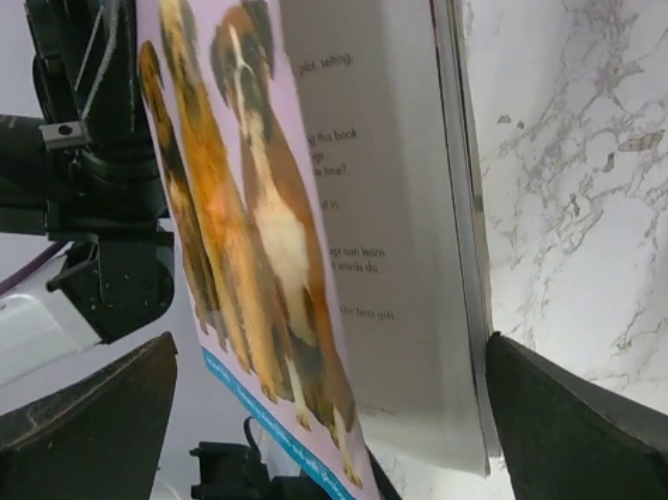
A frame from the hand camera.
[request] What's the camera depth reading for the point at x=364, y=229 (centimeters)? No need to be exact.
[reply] Roughly 15 centimetres from the viewpoint.
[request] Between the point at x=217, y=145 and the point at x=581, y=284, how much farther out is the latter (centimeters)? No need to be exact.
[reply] 15 centimetres behind.
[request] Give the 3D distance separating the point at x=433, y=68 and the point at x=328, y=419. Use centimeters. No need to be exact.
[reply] Approximately 9 centimetres.
